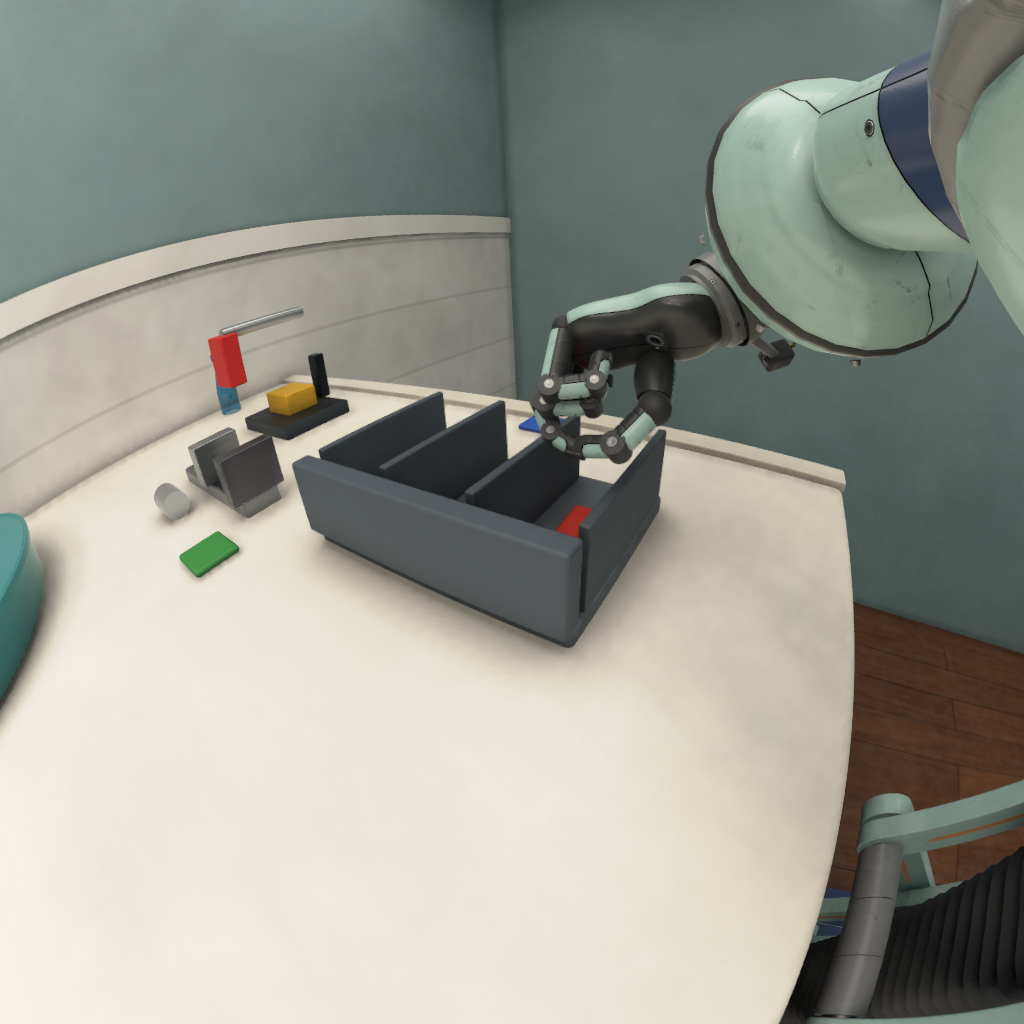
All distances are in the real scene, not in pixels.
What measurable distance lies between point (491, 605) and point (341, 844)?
174 millimetres

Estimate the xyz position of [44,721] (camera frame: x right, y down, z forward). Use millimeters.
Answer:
(-379, 170, 199)

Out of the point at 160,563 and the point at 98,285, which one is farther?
the point at 98,285

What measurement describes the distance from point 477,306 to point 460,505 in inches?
55.69

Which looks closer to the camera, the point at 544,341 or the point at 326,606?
the point at 326,606

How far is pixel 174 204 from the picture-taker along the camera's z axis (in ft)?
1.895

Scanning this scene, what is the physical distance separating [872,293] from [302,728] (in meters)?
0.342

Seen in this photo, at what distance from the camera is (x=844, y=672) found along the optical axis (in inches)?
9.49

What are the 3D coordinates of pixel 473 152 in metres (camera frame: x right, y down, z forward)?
(-0.131, -1.225, 1.212)

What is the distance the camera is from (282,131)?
2.265ft

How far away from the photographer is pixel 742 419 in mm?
1408

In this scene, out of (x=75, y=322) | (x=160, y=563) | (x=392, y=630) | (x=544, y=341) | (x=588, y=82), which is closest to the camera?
(x=392, y=630)

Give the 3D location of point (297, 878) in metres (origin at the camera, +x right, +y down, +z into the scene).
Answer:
(-0.106, 0.182, 0.156)

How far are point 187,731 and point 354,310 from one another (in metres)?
1.105

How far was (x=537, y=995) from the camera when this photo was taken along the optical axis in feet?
0.372

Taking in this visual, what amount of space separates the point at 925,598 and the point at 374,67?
2557 mm

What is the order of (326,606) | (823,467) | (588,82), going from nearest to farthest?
1. (326,606)
2. (823,467)
3. (588,82)

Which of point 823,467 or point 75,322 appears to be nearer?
point 823,467

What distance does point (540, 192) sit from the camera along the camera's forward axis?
1365 millimetres

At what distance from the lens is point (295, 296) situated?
0.911m

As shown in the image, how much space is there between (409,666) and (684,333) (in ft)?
0.893

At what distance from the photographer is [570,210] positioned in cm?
135.1

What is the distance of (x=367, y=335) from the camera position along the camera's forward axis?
3.734ft
